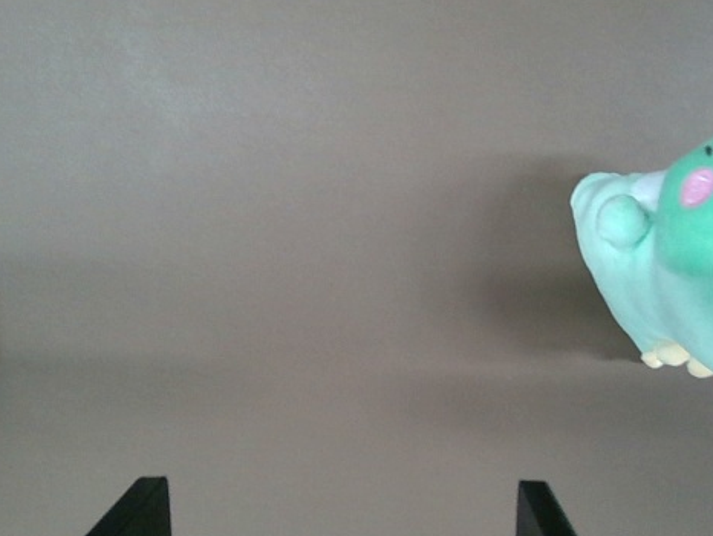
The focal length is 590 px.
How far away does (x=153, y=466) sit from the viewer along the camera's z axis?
45.2 cm

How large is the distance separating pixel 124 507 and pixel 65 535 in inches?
16.14

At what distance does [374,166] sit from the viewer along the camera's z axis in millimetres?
400

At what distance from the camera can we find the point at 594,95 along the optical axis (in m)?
0.379

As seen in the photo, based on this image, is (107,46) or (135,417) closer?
(107,46)

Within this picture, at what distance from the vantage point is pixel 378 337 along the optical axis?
1.374 ft

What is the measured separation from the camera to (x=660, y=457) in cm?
41.2

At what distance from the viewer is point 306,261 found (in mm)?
415

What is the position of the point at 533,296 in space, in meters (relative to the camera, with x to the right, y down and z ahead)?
(0.122, 0.020, 0.403)

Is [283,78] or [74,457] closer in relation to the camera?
[283,78]

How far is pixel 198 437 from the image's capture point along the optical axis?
0.444m

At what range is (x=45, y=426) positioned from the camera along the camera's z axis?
0.455 m

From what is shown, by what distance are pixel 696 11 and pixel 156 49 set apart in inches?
13.81

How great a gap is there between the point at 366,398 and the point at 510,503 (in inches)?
5.23

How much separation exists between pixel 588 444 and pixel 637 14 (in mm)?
293

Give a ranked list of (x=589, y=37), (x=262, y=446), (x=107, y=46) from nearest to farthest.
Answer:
(x=589, y=37) < (x=107, y=46) < (x=262, y=446)

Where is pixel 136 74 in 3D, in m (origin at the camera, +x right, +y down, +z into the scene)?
(-0.147, -0.130, 0.407)

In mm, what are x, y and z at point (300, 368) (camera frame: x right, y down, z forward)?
(-40, 72, 428)

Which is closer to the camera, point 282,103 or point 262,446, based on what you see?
point 282,103

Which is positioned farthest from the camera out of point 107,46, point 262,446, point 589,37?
point 262,446

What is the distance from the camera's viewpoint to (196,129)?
0.408 meters

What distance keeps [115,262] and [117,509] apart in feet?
1.063

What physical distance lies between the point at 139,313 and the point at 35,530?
0.202 metres
